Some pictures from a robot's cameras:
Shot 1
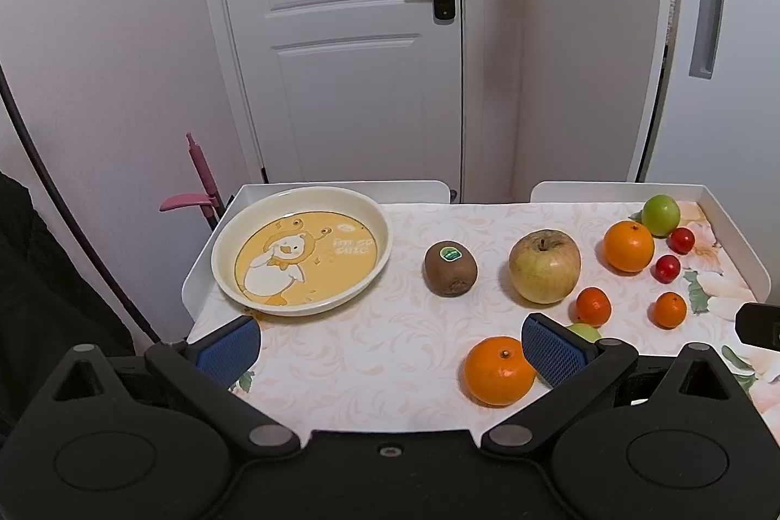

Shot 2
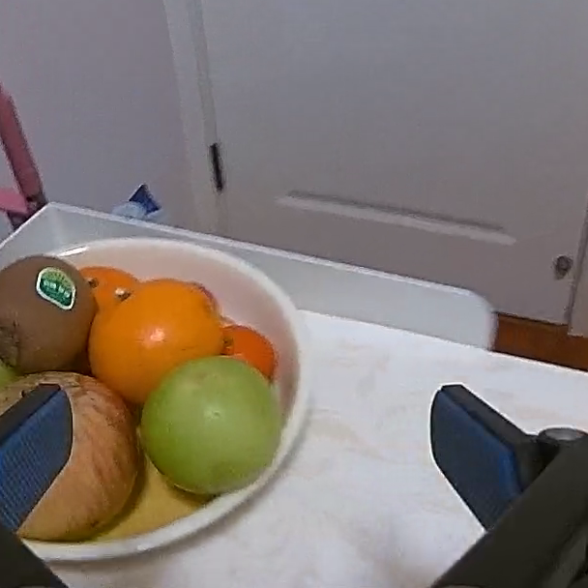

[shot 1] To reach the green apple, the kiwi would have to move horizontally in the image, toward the right.
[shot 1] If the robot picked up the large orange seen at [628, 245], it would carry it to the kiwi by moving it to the left in the frame.
